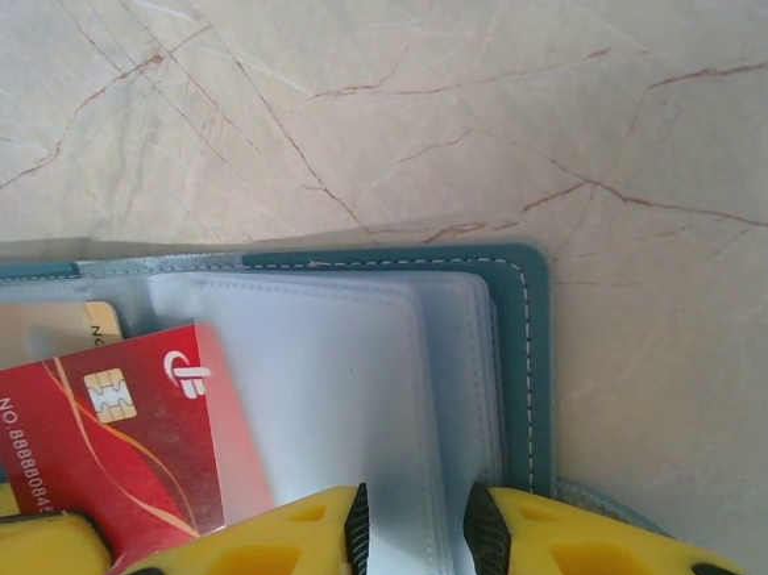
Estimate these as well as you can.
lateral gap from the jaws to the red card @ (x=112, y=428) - 65 mm left
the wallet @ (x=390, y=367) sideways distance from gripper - 6 mm left
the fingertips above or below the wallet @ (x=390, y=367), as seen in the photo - below
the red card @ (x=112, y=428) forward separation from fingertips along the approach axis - 18 mm
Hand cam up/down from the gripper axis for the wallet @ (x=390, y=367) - up
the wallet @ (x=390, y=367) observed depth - 88 mm
